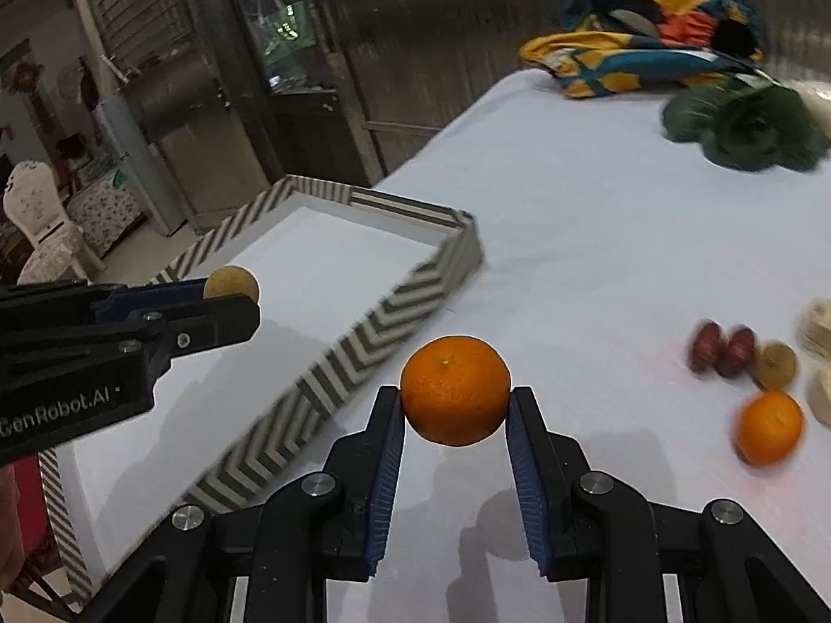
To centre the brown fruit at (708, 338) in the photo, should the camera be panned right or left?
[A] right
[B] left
[A] right
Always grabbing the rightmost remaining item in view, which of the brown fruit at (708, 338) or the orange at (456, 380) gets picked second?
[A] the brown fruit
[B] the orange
[B] the orange
